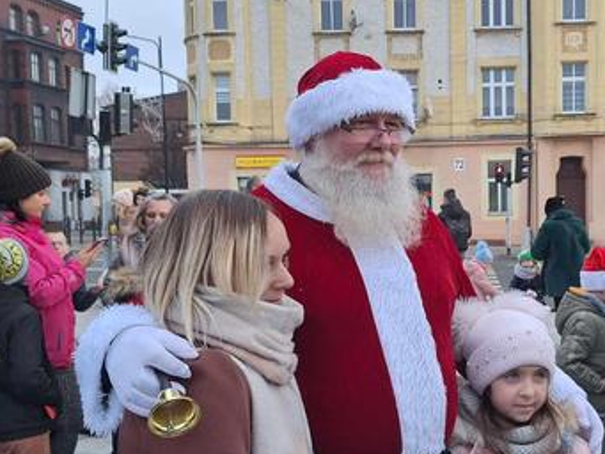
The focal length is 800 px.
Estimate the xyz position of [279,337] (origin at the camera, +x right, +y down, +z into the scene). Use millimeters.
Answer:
(-45, 234, 1707)

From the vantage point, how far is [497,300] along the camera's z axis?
2504 millimetres

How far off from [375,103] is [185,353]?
0.97 meters

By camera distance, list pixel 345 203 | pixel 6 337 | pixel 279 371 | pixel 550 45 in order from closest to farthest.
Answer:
pixel 279 371
pixel 345 203
pixel 6 337
pixel 550 45

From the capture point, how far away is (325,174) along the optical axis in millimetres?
2268

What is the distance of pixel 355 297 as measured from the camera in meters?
2.11

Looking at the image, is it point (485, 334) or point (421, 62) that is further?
point (421, 62)

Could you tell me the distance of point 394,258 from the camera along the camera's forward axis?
7.24ft

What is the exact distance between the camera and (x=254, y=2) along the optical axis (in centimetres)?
2892

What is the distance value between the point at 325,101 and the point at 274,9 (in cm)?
2757

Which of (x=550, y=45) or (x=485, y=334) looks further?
(x=550, y=45)

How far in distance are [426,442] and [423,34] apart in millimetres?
27582

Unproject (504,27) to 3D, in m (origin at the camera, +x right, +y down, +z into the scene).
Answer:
(7.16, -7.08, 27.76)

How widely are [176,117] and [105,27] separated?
130 feet

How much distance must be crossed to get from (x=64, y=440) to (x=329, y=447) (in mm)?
2961

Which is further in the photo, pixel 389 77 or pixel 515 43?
pixel 515 43

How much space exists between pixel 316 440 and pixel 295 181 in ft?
2.37

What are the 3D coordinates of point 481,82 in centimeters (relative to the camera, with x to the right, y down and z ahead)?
(641, -518, 2811)

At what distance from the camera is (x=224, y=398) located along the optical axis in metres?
1.54

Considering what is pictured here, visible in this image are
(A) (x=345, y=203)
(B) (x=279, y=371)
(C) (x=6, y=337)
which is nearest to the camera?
(B) (x=279, y=371)

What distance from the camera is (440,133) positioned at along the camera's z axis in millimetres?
28481

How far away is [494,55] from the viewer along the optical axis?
91.6 feet

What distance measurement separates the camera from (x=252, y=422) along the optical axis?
5.24 ft
